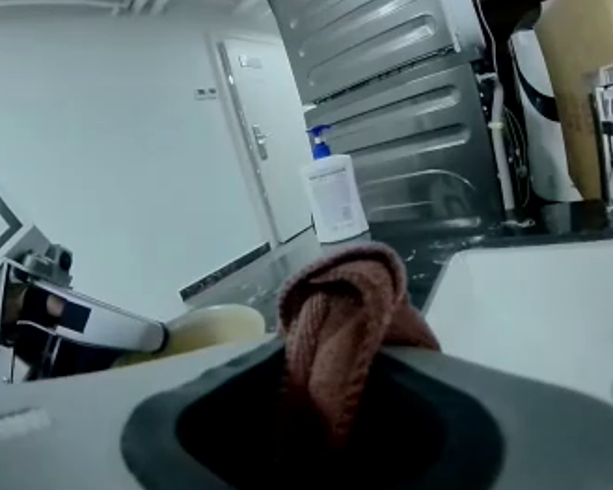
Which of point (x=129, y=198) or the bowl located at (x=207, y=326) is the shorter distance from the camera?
bowl located at (x=207, y=326)

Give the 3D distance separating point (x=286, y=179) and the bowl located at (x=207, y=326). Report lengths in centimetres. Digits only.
264.3

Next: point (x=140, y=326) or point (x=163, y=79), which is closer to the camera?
point (x=140, y=326)

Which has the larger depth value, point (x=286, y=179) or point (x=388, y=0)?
point (x=286, y=179)

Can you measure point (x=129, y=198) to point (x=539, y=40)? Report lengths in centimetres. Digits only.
221.4

